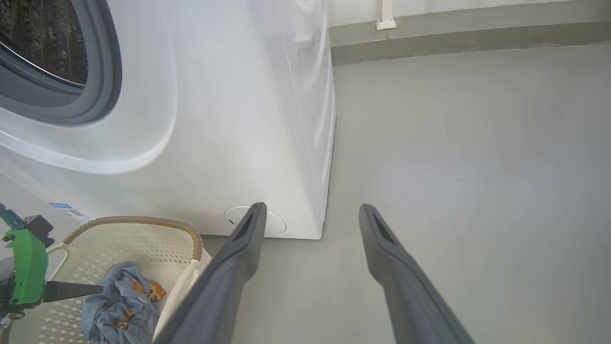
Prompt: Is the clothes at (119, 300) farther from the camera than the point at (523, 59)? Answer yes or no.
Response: no

